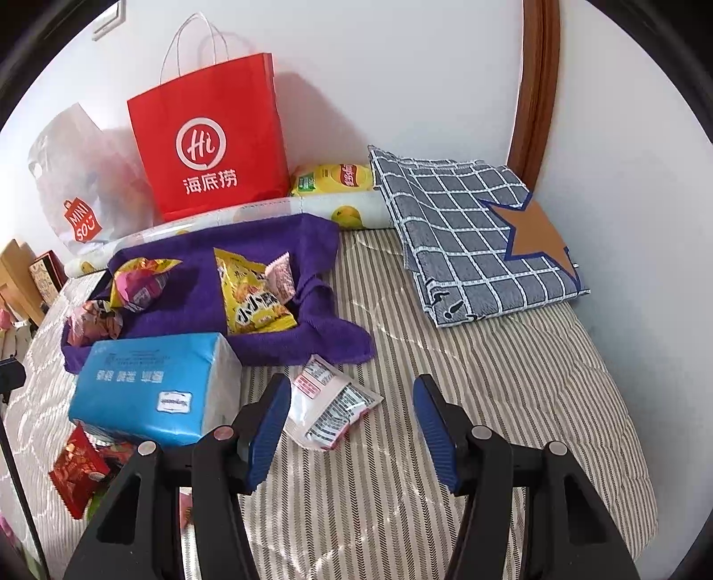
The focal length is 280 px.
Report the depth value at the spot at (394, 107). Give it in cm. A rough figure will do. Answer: 38 centimeters
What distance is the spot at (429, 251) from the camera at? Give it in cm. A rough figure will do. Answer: 27 centimeters
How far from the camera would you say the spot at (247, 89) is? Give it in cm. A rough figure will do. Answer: 24 centimeters
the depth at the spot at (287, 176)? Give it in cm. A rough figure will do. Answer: 42 centimeters
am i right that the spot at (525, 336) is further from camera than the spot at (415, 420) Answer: yep
